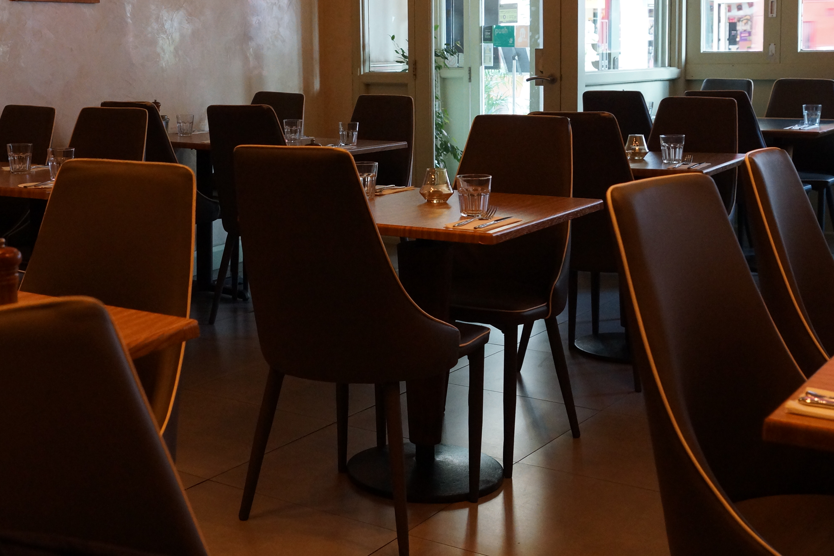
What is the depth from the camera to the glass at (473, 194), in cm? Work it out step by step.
Opposite edges: (473, 173), (473, 216)
Real size across the line of sight ≈ 10.3 cm
Size in pixels = 216 - 173 = 43 px
Focal length ≈ 1160 px
Depth = focal length · real size / size in pixels = 1160 · 10.3 / 43 = 277.9 cm
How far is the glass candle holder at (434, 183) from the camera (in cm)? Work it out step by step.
Opposite edges: (436, 166), (436, 204)
Real size across the line of sight ≈ 10.9 cm
Size in pixels = 204 - 166 = 38 px
Depth = focal length · real size / size in pixels = 1160 · 10.9 / 38 = 332.7 cm
